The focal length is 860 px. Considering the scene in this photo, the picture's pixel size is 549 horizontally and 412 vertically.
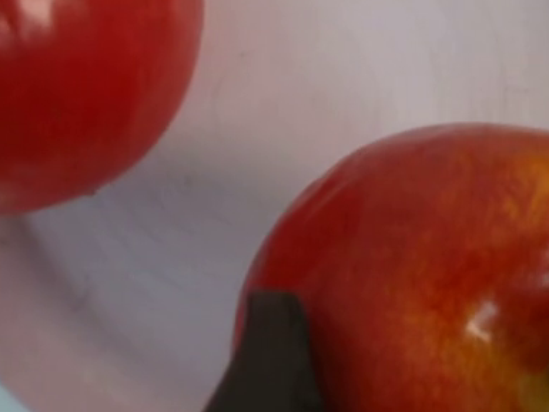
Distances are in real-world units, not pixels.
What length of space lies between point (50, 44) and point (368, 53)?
9.0 centimetres

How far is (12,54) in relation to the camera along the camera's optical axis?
5.24 inches

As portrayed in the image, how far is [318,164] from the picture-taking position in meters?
0.209

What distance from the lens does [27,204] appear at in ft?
0.526

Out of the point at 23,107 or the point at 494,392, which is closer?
the point at 494,392

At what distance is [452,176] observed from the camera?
0.339 ft

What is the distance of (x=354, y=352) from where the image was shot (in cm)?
9.6

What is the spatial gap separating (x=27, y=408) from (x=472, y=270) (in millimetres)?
170

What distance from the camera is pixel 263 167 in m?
0.211

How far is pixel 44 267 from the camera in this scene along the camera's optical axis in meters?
0.223

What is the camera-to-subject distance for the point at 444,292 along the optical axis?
9.5 centimetres

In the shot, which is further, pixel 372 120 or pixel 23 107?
pixel 372 120

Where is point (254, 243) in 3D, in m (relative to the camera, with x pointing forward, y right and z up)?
(0.214, -0.005, -0.009)

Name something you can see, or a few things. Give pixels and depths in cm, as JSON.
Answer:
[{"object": "pink plate", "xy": [382, 10], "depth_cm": 20.1}]

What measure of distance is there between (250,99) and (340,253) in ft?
0.359

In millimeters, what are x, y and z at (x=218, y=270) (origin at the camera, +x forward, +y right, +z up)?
(217, -14, -16)

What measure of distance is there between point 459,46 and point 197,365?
0.101 m

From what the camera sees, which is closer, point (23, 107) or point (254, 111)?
point (23, 107)
